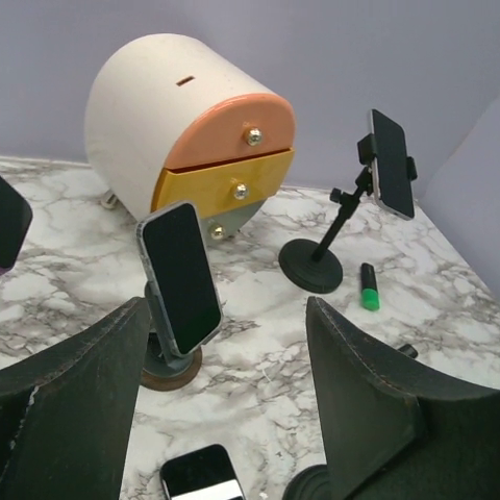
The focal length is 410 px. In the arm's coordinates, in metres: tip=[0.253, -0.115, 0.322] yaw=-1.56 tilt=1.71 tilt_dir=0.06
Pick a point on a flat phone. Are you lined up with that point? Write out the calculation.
Flat phone: at (203, 477)
Where the gripper would land if it went straight down: below the picture
Offset right in the picture: about 0.068 m
Offset up in the picture: about 0.050 m
Picture right, in the arm's axes = (cos(yaw), sin(yaw)) = (cos(-1.56), sin(-1.56)) = (0.011, -1.000)
Picture up, in the arm's axes = (-sin(yaw), cos(yaw)) = (1.000, 0.011)
Move = offset right * picture right + offset up * picture up = 0.068 * (0.011, -1.000) + 0.050 * (1.000, 0.011) = (0.051, -0.067) m
Target = tip + move = (0.253, -0.115) + (0.051, -0.067) = (0.304, -0.182) m
Length of the move = sqrt(0.051^2 + (-0.067)^2) = 0.084 m
Lined up (within 0.02 m)? 0.084 >= 0.02, so no
